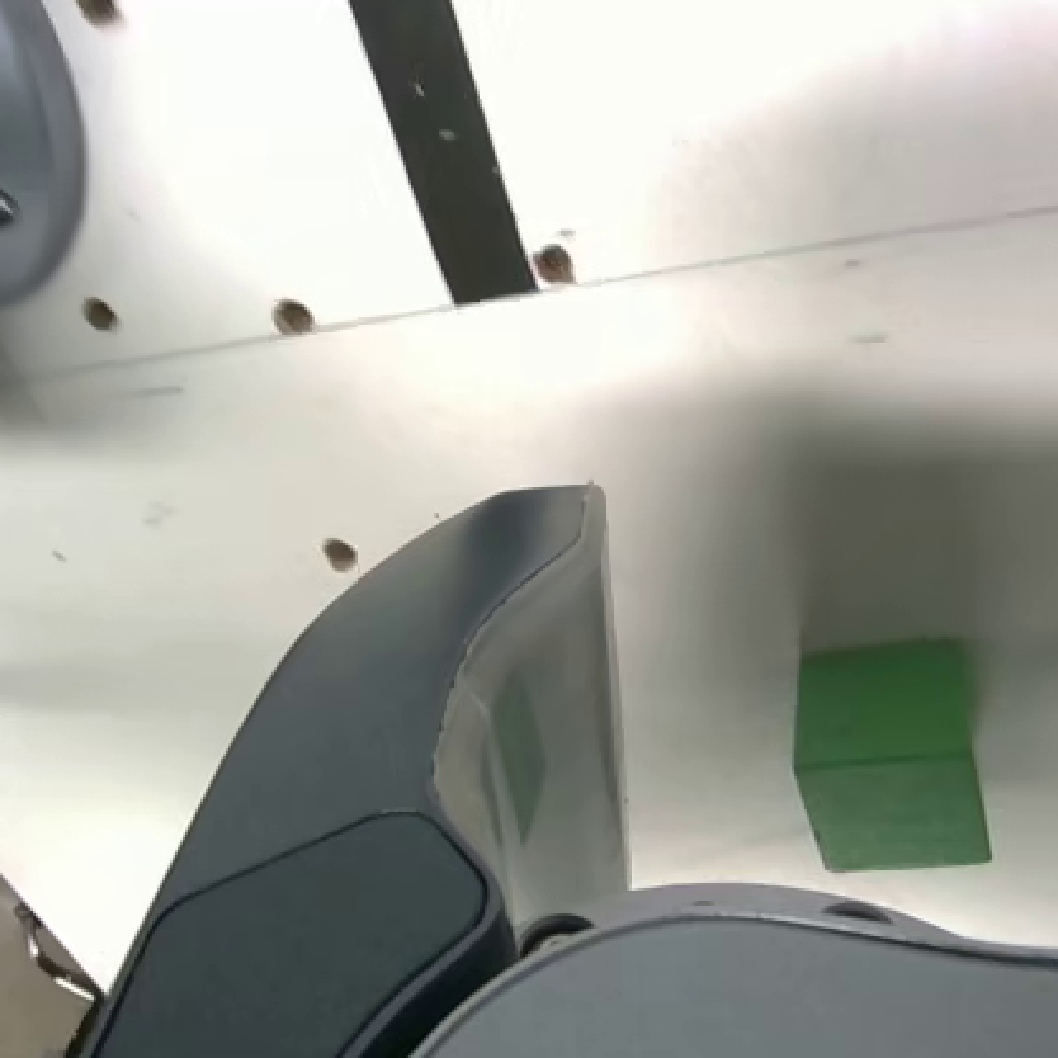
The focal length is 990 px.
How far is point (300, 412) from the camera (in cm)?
24.4
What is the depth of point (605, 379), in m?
0.222
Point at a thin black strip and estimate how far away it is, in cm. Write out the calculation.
Location: (437, 133)
Opposite edges: (399, 147), (484, 121)
Span in the image = √((484 − 399)² + (147 − 121)²) = 89 px
Real span ≈ 1.9 cm
Distance = focal length × real span / span in the image = 990 × 1.9 / 89 = 21.1 cm
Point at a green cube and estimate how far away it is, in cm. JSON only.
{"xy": [889, 752], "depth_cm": 22.3}
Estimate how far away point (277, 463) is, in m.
0.255
